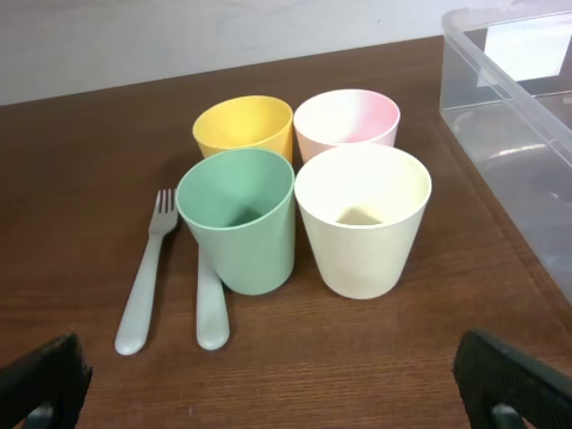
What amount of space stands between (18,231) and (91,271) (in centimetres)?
11.7

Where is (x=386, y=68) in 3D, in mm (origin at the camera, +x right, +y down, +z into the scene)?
(133, -193, 515)

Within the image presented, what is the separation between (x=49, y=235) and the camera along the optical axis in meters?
0.361

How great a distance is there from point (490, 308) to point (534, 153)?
103mm

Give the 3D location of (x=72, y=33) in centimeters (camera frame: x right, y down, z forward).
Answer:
(-31.1, -26.2, 54.9)

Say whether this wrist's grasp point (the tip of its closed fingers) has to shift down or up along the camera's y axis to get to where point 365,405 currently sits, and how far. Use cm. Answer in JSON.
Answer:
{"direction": "down", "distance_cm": 7.4}

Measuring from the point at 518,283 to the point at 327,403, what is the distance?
15.2 centimetres

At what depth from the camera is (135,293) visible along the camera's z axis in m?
0.285

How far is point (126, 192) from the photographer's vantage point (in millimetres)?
394

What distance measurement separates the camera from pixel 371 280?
0.809ft

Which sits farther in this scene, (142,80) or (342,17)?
(142,80)

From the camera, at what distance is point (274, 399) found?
22.6 centimetres

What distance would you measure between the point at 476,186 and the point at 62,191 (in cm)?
41.3

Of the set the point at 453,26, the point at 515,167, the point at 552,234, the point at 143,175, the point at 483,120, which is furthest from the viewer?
the point at 143,175

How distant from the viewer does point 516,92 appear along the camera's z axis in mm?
253

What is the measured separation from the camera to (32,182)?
1.418 ft

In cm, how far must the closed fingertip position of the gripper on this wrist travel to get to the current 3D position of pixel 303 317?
17.3

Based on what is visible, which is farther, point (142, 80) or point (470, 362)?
point (142, 80)

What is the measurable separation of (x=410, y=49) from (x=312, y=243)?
1.397 feet

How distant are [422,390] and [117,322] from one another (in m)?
0.211

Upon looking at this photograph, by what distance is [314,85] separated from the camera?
0.510 meters

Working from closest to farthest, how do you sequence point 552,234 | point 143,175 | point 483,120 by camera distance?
point 552,234 < point 483,120 < point 143,175

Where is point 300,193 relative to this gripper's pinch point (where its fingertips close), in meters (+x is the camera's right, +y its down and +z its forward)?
(0.012, -0.046, 0.138)

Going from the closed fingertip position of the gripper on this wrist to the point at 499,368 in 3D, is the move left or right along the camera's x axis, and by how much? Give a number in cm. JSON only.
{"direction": "right", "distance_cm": 4.7}

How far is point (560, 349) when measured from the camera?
0.226 m

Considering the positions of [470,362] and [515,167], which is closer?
[470,362]

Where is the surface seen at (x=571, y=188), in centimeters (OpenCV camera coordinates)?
(16.0, -1.4, 21.9)
